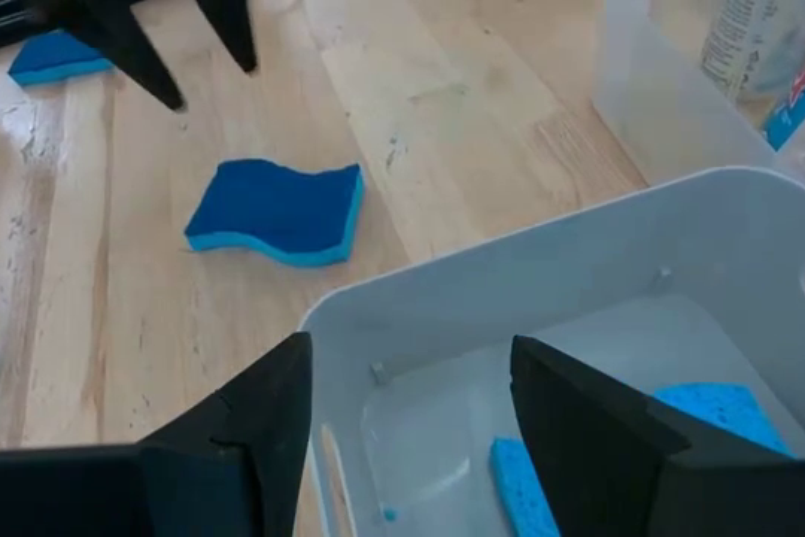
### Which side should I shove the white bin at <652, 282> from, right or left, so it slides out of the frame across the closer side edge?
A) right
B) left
B)

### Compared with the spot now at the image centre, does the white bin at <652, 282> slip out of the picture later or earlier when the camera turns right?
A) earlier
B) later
B)

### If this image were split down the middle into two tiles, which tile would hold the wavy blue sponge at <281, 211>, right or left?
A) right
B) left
B)

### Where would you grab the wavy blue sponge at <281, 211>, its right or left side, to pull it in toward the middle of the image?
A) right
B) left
A)

